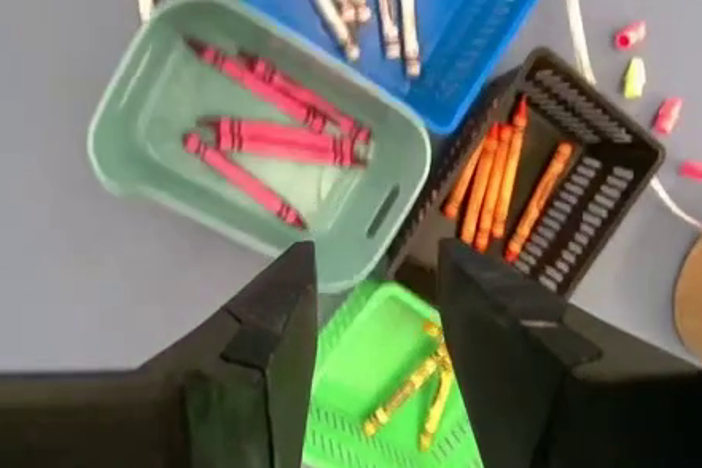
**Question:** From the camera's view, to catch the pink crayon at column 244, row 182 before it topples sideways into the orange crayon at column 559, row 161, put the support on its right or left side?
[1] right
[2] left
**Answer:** [1]

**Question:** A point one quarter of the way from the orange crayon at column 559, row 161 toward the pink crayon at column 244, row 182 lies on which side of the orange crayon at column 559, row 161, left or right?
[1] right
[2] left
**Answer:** [2]

